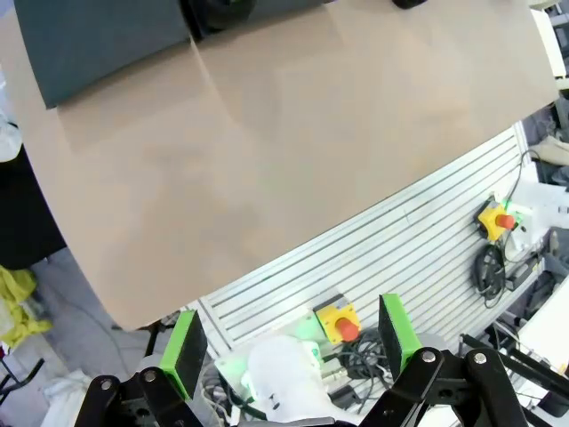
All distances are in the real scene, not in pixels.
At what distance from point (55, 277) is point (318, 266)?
1262mm

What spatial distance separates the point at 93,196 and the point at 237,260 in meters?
0.239

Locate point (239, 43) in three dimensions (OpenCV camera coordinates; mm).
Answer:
(-73, -262, 427)

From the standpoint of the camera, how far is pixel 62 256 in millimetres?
1188

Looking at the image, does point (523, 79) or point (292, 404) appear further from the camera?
point (523, 79)

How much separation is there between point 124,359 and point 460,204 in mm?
1562

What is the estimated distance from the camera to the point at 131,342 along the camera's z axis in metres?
1.340

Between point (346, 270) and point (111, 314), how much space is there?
478 millimetres

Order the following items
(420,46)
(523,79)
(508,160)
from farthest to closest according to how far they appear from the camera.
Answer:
(508,160) > (523,79) > (420,46)

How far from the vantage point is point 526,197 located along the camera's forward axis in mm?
719

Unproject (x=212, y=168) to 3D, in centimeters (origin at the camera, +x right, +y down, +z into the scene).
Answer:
(-10.9, -7.3, 44.9)

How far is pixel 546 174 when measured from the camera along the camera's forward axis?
1.635 m

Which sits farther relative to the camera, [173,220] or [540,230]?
[540,230]

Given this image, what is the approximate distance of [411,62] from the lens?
1.648ft

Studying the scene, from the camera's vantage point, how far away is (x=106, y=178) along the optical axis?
0.411 metres

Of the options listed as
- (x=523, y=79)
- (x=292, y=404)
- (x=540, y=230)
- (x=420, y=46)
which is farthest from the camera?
(x=540, y=230)

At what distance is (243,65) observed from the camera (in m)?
0.435

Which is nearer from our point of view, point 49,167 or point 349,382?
point 49,167

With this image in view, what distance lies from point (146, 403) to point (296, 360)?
54.1 cm

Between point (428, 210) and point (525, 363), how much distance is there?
59.8 centimetres

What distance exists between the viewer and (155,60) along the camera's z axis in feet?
1.312

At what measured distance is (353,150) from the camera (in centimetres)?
50.0

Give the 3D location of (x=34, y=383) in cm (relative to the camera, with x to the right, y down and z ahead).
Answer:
(-142.7, 92.2, 122.0)
